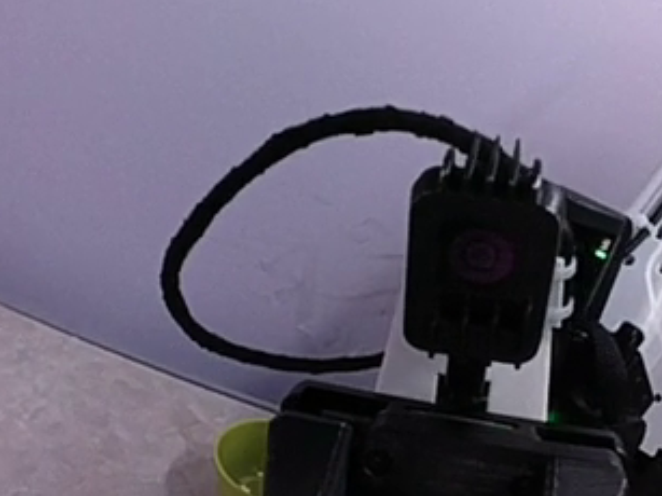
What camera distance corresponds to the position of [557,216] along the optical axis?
163mm

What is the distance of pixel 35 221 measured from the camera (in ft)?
2.537

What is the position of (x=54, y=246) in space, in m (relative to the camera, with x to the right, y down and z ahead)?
(-0.294, 0.001, 0.778)

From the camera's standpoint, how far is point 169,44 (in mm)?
697

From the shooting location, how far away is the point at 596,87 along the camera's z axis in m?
0.641

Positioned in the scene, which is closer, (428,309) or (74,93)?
(428,309)

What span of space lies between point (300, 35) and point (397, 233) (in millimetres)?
204

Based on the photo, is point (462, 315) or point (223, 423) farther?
point (223, 423)

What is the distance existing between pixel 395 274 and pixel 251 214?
5.88 inches

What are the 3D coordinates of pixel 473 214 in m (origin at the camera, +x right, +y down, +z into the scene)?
(0.032, -0.007, 0.168)

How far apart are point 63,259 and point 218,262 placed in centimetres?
17.6

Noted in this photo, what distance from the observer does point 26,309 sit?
0.806 meters

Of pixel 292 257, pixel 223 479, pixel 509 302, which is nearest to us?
pixel 509 302

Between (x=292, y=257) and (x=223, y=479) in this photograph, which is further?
(x=292, y=257)

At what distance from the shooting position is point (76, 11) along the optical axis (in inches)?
27.70

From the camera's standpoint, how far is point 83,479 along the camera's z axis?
51.9 centimetres

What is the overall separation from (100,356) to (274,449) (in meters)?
0.532

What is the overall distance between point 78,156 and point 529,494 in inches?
25.69

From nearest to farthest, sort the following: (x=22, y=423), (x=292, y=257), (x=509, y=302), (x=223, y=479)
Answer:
(x=509, y=302)
(x=223, y=479)
(x=22, y=423)
(x=292, y=257)

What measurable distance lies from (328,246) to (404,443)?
20.88 inches

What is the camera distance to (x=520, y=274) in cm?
17.4

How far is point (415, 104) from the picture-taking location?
26.52 inches

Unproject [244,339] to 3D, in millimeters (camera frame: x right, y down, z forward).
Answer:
(-88, 93, 767)
